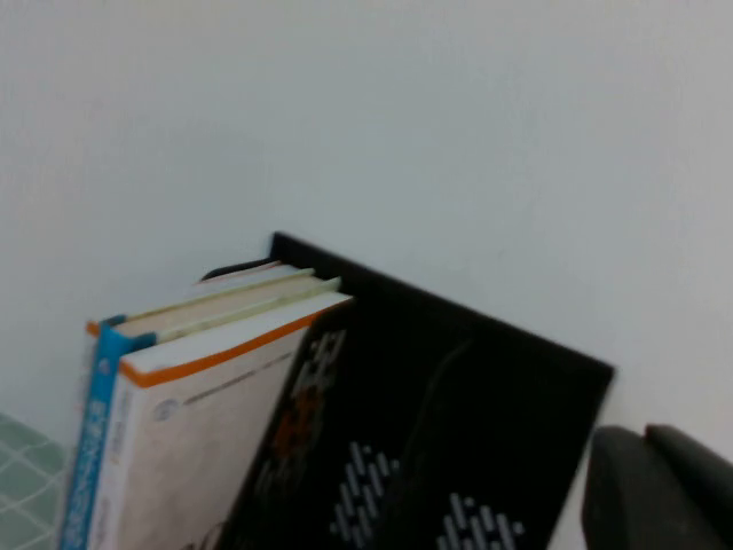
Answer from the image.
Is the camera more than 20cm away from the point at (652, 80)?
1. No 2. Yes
2
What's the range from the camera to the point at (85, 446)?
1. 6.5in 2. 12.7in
2
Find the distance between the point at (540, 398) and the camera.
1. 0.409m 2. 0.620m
1
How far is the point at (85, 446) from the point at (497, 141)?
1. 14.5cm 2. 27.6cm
2
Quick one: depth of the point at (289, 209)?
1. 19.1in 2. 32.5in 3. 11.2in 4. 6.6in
1
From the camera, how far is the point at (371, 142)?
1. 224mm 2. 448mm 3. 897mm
2
